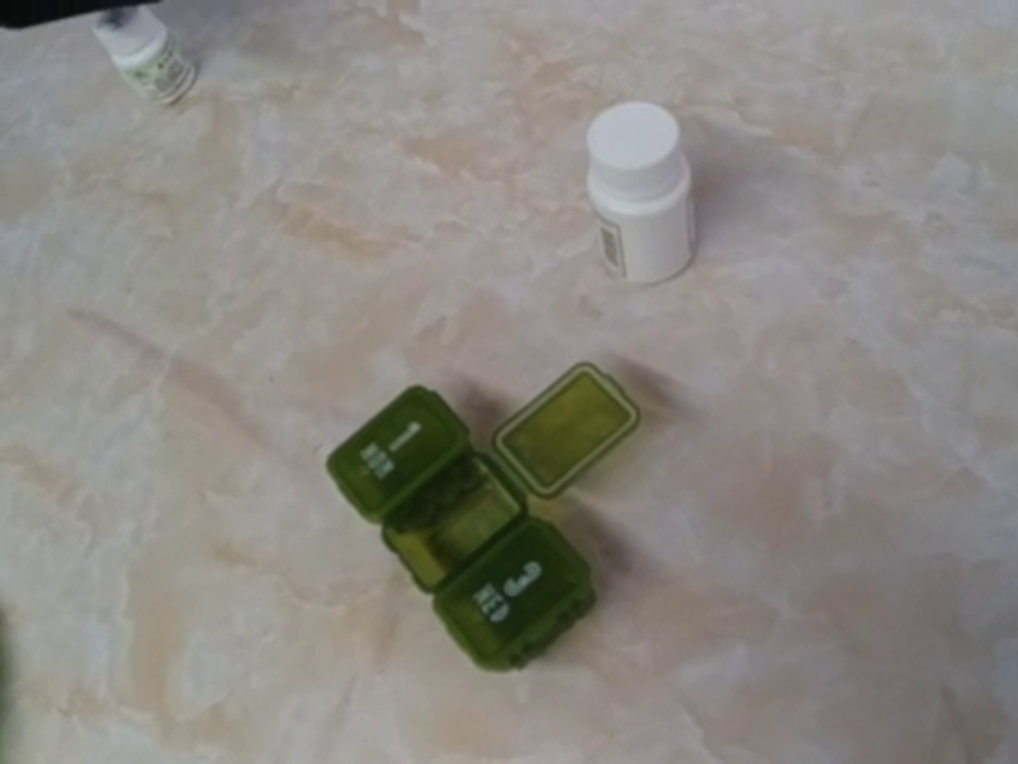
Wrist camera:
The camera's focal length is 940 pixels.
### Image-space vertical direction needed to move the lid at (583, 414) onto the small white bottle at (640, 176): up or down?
up

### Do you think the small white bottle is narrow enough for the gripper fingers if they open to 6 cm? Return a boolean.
true

